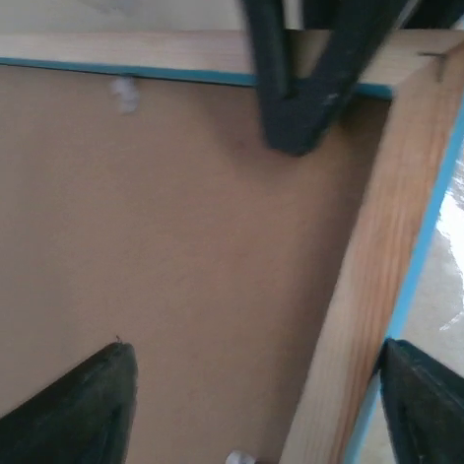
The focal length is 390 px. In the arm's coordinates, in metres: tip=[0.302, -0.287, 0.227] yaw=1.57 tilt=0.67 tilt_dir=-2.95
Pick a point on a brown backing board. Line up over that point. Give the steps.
Brown backing board: pixel (153, 227)
Spot straight below the gripper: (266, 356)
Offset right in the picture ≈ -0.044 m
Offset up in the picture ≈ 0.044 m
Picture right, in the arm's axes = (cos(yaw), sin(yaw)) = (cos(1.57), sin(1.57)) = (0.001, 1.000)
Picture up, in the arm's axes = (-sin(yaw), cos(yaw)) = (-1.000, 0.001)
Move = offset right × picture right + offset up × picture up = -0.044 × (0.001, 1.000) + 0.044 × (-1.000, 0.001) = (-0.044, -0.044) m
Target = tip + move = (0.302, -0.287) + (-0.044, -0.044) = (0.258, -0.331) m
Length of the move = √((-0.044)² + (-0.044)²) = 0.062 m
Lined up before moving (within 0.02 m)? 0.062 ≥ 0.02, so no
